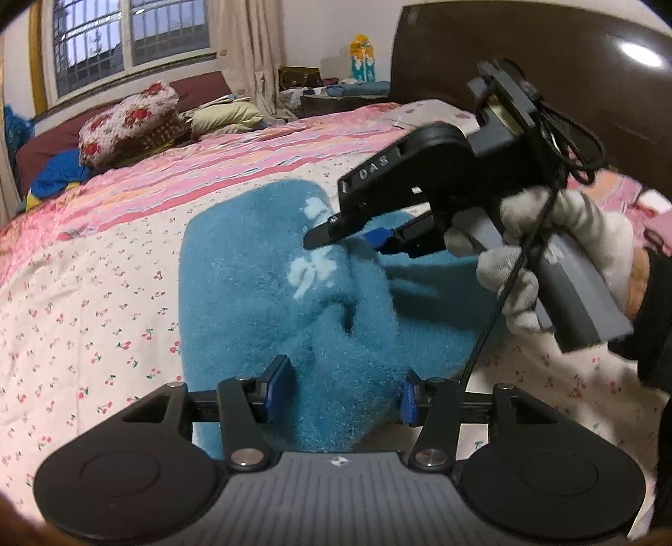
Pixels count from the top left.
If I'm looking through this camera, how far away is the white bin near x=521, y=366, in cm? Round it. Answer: I don't see any white bin in this image.
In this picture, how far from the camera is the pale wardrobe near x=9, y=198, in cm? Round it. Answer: This image doesn't seem to have a pale wardrobe in it.
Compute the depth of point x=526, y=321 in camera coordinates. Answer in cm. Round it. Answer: around 14 cm
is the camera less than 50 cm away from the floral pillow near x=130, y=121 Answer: no
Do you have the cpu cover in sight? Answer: no
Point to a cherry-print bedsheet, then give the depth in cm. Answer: x=96, y=302, 29 cm
